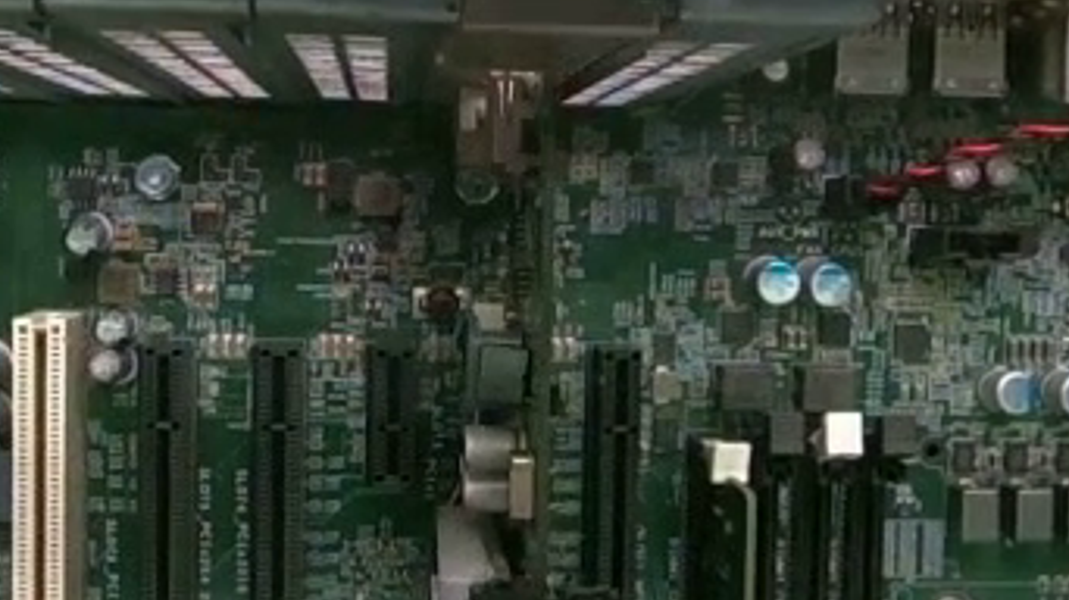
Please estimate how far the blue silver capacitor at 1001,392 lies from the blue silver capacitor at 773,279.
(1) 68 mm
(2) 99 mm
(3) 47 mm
(3) 47 mm
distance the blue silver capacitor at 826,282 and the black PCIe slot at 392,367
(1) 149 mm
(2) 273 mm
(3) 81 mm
(3) 81 mm
